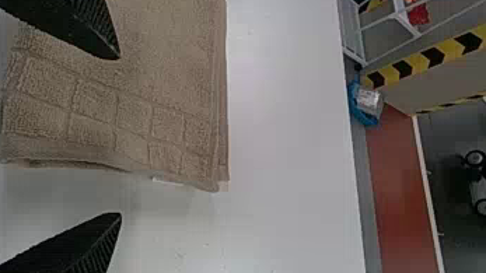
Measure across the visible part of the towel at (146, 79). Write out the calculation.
Real span ≈ 17.2 cm
Opposite edges: (6, 79), (226, 79)
Span in pixels = 226 - 6 = 220 px
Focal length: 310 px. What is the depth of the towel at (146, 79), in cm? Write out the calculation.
Distance = focal length × real span / span in pixels = 310 × 17.2 / 220 = 24.2 cm
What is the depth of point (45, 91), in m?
0.189
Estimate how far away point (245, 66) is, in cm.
33.3
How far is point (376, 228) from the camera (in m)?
1.904
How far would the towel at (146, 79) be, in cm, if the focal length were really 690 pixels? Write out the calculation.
Distance = focal length × real span / span in pixels = 690 × 17.2 / 220 = 53.9 cm
